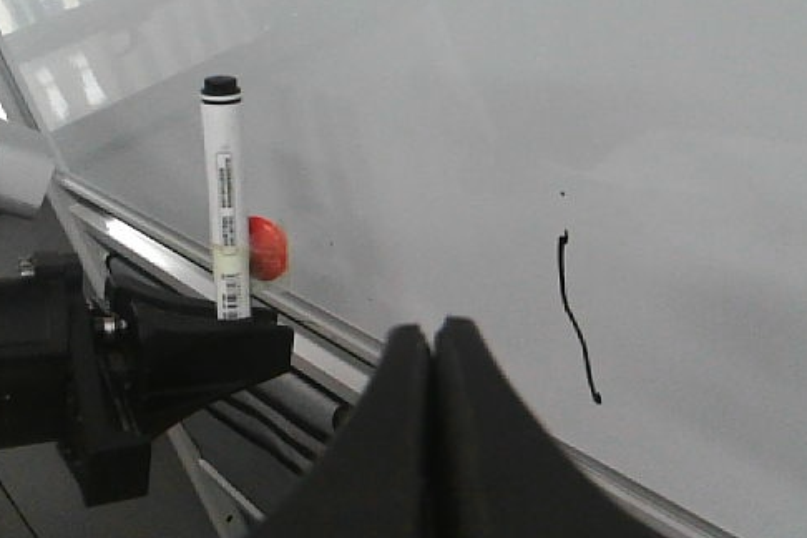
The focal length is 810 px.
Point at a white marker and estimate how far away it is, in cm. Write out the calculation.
Position in the image: (221, 95)
Edge pixels: (219, 76), (233, 320)
Size in the image = √((233 - 219)² + (320 - 76)²) = 244 px
True size ≈ 10.1 cm
Depth = focal length × true size / size in the image = 810 × 10.1 / 244 = 33.5 cm
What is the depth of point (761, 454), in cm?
27.9
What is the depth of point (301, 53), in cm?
36.9
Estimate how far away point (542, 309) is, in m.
0.330
